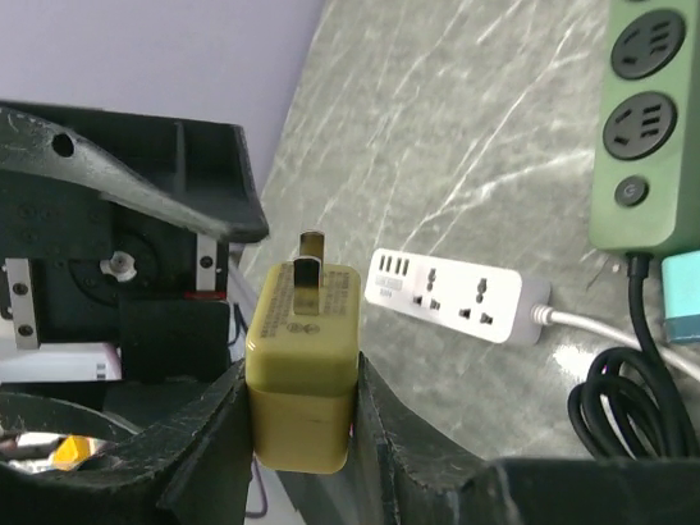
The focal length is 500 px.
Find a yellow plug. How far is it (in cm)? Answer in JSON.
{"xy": [302, 338], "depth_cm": 11.7}
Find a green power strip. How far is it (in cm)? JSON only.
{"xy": [660, 90], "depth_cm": 25.8}
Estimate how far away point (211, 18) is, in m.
0.641
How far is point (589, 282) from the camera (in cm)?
31.1
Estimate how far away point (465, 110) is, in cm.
41.4
